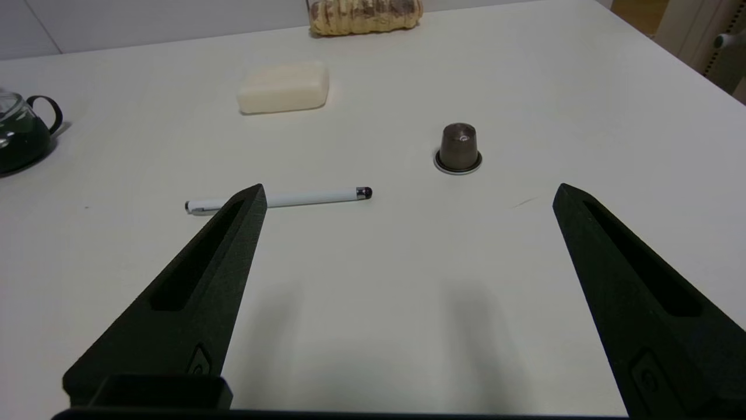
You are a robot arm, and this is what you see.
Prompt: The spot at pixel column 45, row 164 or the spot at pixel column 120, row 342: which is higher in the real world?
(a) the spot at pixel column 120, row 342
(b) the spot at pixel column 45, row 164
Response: a

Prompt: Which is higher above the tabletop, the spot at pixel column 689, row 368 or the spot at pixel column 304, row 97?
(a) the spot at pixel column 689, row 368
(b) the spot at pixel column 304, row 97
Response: a

